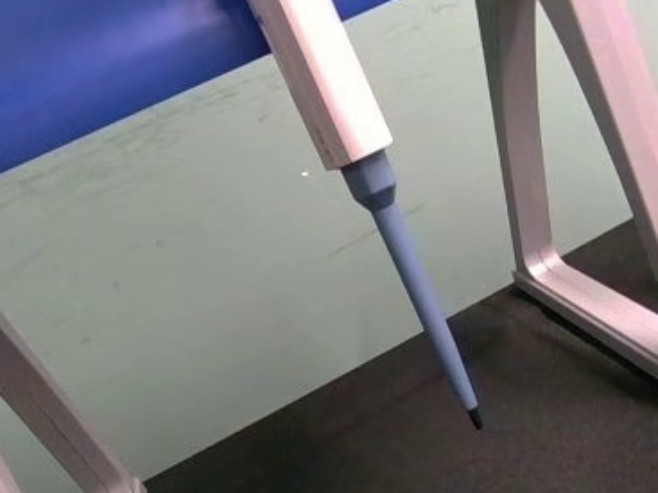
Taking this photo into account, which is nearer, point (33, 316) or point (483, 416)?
point (483, 416)

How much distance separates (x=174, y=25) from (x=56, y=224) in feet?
1.460

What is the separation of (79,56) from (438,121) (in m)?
0.537

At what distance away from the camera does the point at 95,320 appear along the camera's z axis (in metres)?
0.678

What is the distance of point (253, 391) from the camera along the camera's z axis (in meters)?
0.759

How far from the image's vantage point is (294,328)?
0.755 metres

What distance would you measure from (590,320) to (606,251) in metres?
0.105

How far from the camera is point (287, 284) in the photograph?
0.736 meters

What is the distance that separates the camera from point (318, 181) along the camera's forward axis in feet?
2.350

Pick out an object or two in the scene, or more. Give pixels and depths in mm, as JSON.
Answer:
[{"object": "hanging pipettor", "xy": [294, 2], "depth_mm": 228}, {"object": "blue stand", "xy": [140, 2], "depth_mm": 249}]

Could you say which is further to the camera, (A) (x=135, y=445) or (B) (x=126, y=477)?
(A) (x=135, y=445)

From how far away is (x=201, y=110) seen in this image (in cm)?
66.3

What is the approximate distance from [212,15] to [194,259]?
464mm

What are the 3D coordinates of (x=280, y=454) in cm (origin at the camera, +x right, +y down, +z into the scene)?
(-2.7, 11.7, 39.5)

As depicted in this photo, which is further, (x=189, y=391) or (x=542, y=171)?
(x=189, y=391)

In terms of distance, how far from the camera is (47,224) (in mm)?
644

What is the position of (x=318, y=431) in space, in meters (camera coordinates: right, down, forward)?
(-0.006, 0.105, 0.400)

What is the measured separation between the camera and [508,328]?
415 millimetres
